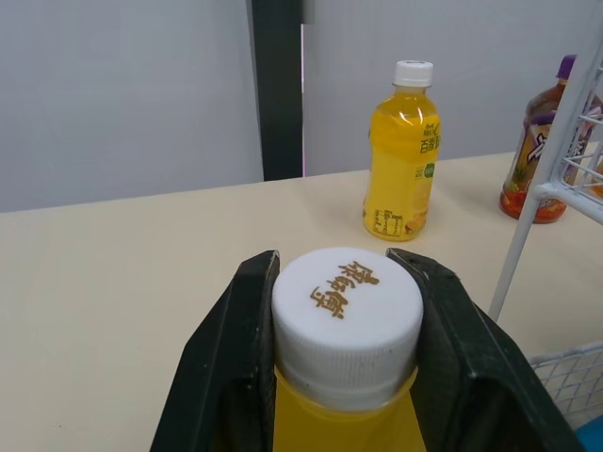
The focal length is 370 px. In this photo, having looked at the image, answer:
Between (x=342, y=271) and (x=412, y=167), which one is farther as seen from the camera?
(x=412, y=167)

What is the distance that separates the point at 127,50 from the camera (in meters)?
0.479

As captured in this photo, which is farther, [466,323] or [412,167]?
[412,167]

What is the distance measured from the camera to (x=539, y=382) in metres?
0.059

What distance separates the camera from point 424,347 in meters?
0.072

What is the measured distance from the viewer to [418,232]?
368 mm

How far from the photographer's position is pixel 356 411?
0.071 metres

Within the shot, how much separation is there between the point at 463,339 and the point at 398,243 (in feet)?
0.998

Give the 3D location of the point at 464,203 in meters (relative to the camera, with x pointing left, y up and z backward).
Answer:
(-0.185, 0.026, -0.421)

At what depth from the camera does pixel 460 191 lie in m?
0.446

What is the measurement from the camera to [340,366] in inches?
2.61

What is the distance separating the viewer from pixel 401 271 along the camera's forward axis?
0.268ft

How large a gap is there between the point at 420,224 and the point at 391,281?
0.970 ft

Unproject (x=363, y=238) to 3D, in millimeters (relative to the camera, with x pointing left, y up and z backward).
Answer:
(-60, -12, -369)

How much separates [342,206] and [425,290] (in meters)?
0.348

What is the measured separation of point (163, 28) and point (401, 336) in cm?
53.5

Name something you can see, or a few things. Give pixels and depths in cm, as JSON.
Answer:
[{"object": "dark purple-capped bottle", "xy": [532, 152], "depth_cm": 35.9}]
